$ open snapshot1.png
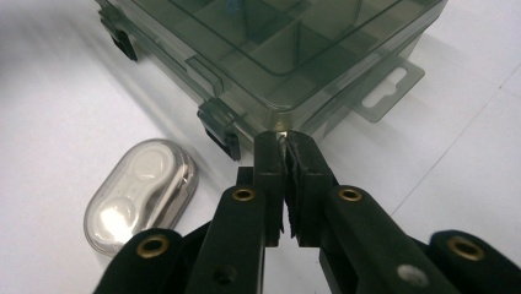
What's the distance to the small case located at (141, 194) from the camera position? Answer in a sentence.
It's roughly 5 in from the lens.

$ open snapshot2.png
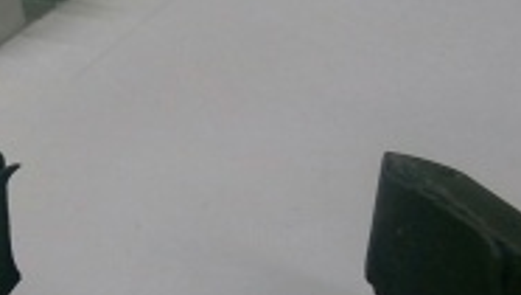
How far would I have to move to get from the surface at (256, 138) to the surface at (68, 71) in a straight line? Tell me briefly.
Just about 4 in.

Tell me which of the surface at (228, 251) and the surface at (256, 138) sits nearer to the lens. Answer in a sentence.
The surface at (228, 251) is closer.

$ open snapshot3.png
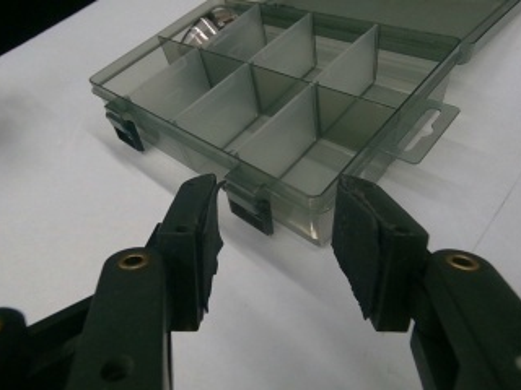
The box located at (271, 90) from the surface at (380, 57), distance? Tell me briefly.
Around 3 in, point to point.

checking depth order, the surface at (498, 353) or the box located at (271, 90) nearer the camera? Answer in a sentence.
The surface at (498, 353) sits closer.

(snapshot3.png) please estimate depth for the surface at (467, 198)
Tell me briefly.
Around 7 in.

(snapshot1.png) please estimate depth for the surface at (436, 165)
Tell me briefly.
About 6 in from the camera.

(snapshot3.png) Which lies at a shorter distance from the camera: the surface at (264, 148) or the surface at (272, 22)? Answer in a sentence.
That's the surface at (264, 148).

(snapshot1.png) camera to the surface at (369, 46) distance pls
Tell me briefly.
4 in.

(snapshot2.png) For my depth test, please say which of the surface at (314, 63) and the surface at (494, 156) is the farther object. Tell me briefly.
The surface at (314, 63), by depth.

